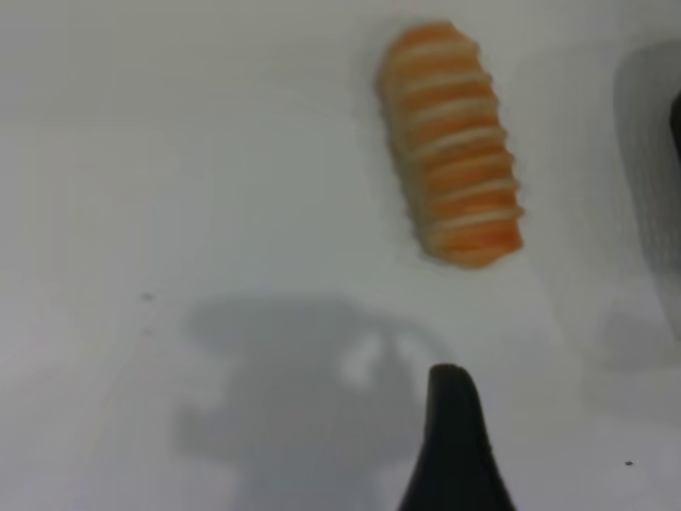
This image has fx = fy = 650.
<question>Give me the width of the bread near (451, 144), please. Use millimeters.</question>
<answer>68 millimeters.</answer>
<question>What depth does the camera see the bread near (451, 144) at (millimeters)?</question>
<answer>366 millimeters.</answer>
